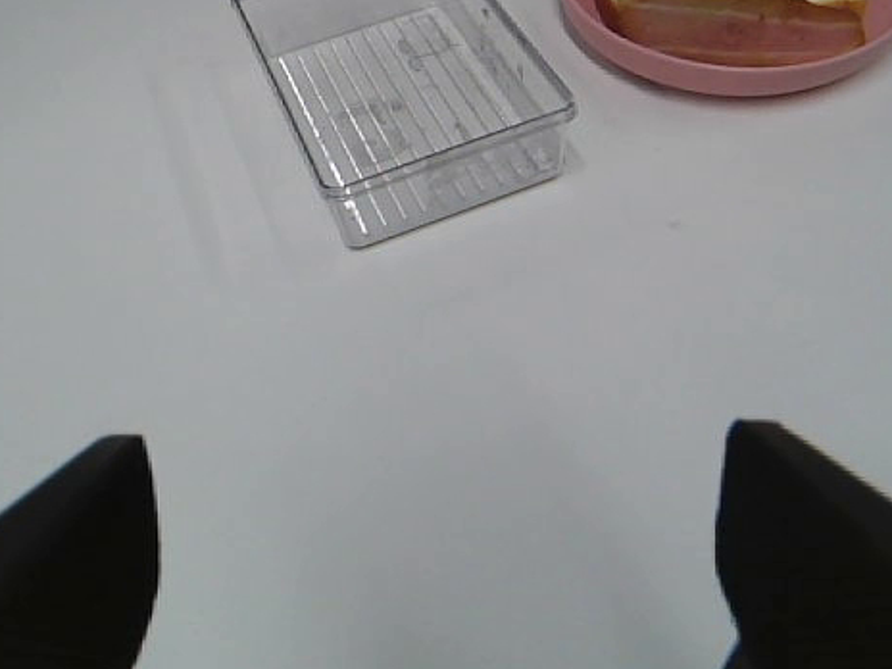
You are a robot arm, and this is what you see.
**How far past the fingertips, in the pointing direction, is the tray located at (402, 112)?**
approximately 43.2 centimetres

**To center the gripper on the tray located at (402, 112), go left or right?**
left

